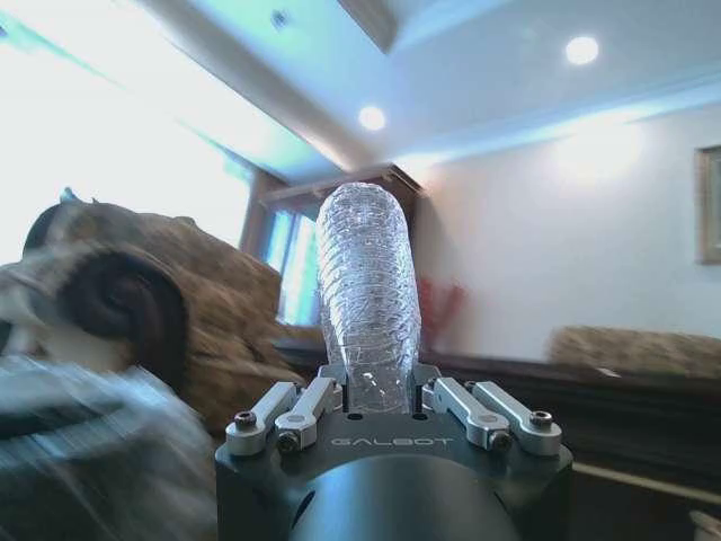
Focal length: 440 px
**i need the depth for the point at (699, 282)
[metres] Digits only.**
2.255

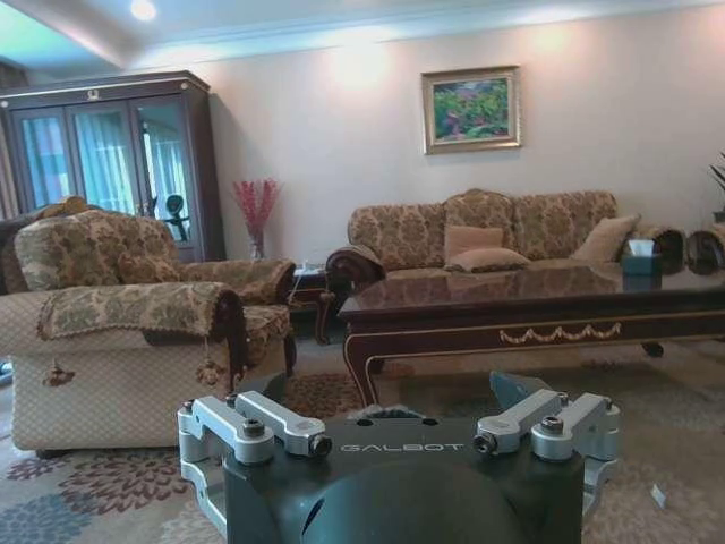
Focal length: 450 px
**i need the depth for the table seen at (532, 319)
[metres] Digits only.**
1.727

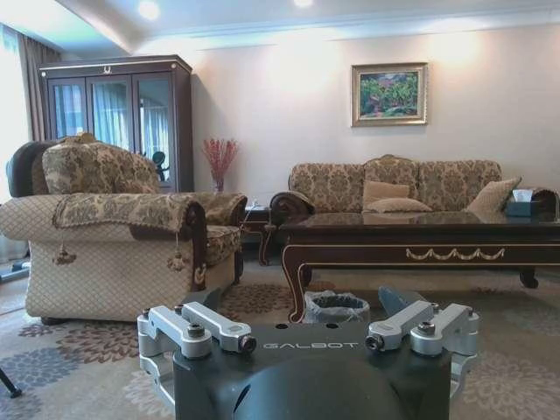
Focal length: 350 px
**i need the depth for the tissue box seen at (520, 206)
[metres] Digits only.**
1.955

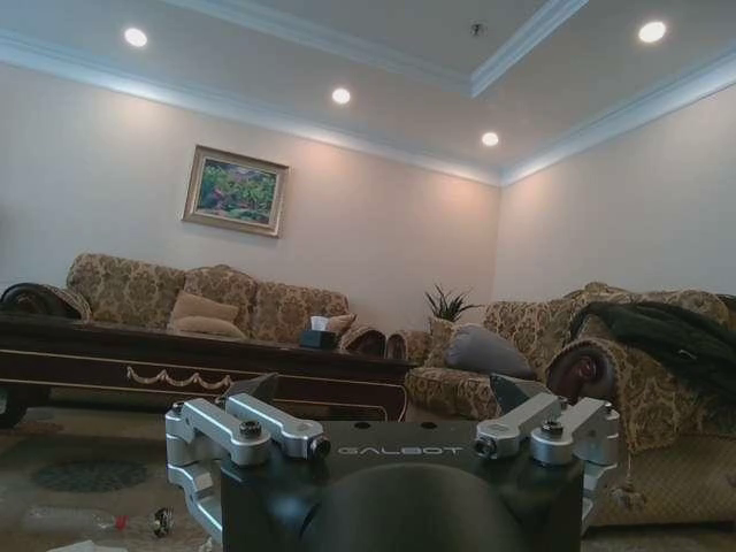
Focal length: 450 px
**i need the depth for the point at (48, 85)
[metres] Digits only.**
3.472

